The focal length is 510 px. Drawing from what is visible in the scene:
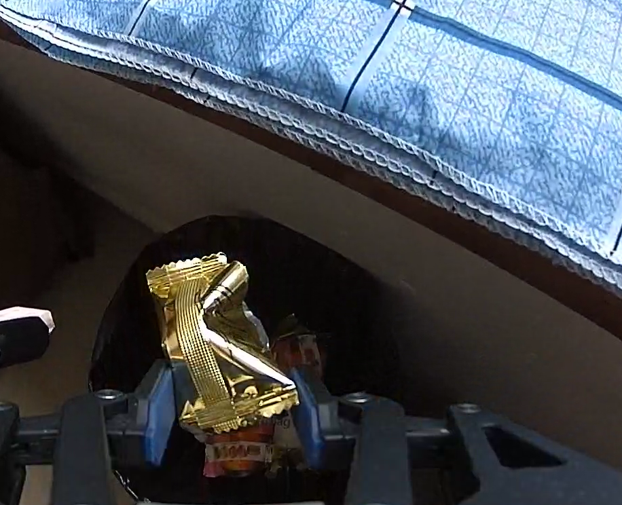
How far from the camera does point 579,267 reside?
0.511 feet

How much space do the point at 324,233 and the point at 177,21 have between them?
237 millimetres

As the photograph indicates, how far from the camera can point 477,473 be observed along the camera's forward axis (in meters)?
0.069

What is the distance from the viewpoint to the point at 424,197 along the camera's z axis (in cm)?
17.7

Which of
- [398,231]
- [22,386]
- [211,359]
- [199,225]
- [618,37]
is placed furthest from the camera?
[22,386]

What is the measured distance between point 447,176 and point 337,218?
0.644 feet

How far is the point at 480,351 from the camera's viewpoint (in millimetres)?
414

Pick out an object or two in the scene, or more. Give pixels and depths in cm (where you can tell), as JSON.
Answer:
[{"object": "crumpled gold wrapper", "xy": [214, 341], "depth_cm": 13.5}, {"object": "white tissue", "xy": [20, 313]}]

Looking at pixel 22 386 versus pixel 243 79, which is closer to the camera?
pixel 243 79

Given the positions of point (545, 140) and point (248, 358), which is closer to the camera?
point (248, 358)

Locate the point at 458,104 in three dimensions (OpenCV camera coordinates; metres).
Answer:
(0.054, -0.052, 0.170)

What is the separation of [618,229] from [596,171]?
0.85 inches

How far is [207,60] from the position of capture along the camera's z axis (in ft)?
0.649

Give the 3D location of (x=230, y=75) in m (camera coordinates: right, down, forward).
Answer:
(-0.031, -0.072, 0.195)

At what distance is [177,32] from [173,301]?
0.410 ft

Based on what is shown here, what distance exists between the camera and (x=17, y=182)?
2.319ft

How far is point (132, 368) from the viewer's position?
0.480m

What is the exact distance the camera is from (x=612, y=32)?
0.578 feet
